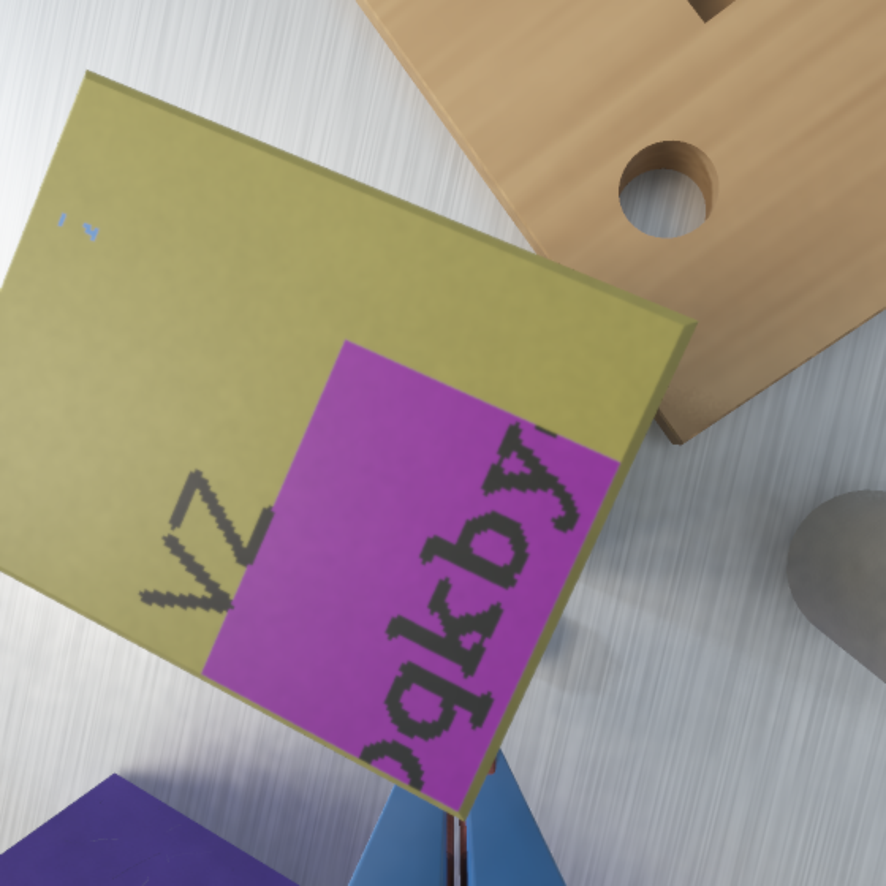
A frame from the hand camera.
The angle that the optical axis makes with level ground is 80°.
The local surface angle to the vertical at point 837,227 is 90°.
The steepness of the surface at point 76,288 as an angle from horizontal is 0°.
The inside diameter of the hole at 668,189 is 19 millimetres.
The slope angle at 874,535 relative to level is 90°.
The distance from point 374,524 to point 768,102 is 132 millimetres.
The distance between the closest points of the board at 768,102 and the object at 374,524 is 4 millimetres.
